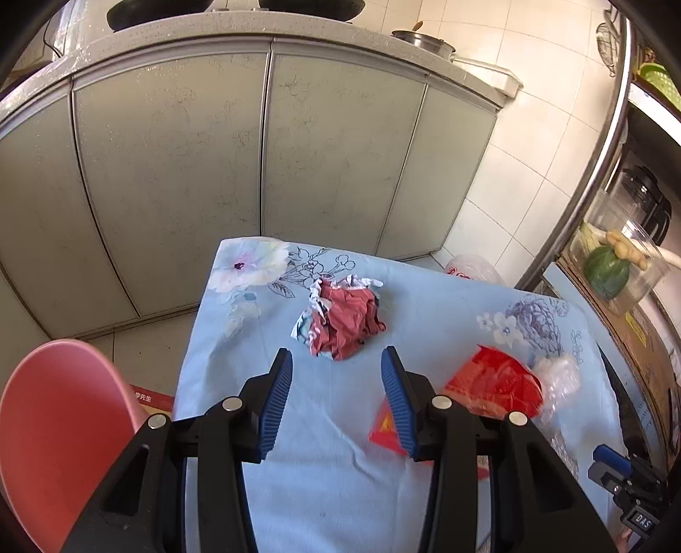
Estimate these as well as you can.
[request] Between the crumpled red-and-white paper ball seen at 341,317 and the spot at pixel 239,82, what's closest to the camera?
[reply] The crumpled red-and-white paper ball seen at 341,317.
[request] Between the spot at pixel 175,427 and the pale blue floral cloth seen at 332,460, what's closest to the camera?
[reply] The spot at pixel 175,427.
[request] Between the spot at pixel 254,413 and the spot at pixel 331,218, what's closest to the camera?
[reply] The spot at pixel 254,413.
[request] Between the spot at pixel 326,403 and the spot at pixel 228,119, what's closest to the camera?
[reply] The spot at pixel 326,403.
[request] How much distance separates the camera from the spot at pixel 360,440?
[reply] Approximately 15.7cm.
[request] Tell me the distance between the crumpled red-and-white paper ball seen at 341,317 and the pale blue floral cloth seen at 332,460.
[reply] Approximately 9.8cm.
